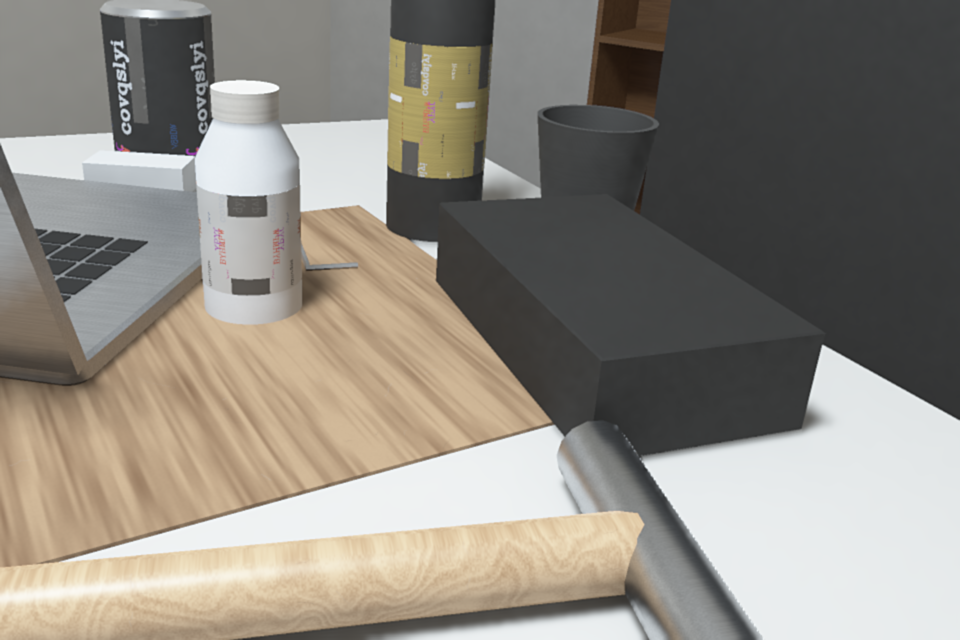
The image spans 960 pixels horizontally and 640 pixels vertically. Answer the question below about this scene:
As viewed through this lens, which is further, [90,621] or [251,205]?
[251,205]

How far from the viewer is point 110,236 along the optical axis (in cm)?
49.6

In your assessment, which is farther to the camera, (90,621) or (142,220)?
(142,220)

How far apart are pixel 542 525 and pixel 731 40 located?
738 millimetres

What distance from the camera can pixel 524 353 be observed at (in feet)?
1.28

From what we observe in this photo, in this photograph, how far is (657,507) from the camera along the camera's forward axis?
0.28 m

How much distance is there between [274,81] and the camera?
374.9 cm

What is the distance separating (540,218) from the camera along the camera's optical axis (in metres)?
0.47

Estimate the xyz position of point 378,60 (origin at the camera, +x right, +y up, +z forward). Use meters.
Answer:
(-0.430, 1.099, 3.879)

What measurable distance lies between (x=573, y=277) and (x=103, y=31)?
422 millimetres

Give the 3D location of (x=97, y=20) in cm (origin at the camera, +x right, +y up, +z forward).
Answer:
(-124.3, 97.3, 297.8)

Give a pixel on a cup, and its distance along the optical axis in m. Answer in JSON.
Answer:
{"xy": [594, 151], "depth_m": 0.514}

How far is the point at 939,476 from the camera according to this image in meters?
0.36

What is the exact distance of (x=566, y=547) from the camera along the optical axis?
0.27m

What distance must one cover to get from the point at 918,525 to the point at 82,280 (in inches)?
14.80

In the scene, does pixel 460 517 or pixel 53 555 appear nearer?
pixel 53 555

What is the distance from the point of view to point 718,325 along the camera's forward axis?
0.36 m

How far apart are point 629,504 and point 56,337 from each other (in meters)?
0.23

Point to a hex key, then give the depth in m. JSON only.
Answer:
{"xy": [325, 266], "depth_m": 0.503}
